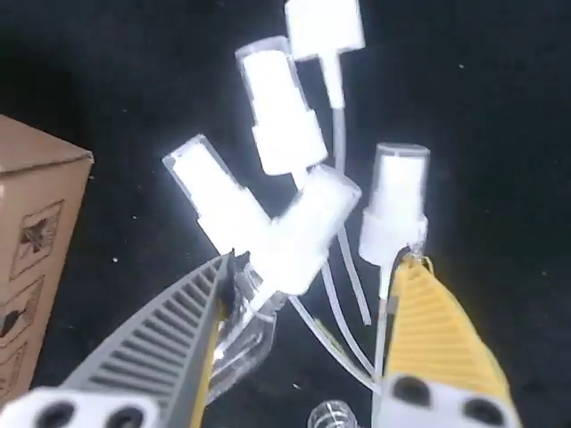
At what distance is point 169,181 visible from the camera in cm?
17.1

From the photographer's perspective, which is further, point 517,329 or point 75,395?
point 517,329

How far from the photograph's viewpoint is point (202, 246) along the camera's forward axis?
17.5 cm

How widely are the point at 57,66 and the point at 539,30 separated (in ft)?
0.613

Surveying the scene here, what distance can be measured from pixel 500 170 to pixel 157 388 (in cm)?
14.4

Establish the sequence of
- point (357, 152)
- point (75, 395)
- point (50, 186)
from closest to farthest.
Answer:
point (75, 395) < point (50, 186) < point (357, 152)

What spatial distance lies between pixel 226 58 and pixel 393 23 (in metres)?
0.064

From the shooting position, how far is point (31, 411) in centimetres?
6.8

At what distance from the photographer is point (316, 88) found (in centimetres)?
15.5

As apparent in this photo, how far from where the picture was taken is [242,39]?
158 mm

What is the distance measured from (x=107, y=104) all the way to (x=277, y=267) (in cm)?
9.8

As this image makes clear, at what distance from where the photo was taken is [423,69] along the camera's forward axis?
0.154 m

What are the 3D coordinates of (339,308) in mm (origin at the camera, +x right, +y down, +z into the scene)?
(28, 43, 175)

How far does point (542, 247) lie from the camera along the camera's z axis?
0.533ft

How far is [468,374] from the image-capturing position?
3.22 inches

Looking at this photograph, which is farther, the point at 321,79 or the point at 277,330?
the point at 277,330

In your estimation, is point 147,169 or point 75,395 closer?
point 75,395

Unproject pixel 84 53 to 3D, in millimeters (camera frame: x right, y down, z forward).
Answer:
(-77, -63, 165)

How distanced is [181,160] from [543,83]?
138 mm

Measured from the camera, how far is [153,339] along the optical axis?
0.302 feet

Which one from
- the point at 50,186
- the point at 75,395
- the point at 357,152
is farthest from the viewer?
the point at 357,152

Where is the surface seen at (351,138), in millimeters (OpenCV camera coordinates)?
(31, -28, 161)

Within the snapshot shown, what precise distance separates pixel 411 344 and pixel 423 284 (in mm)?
24
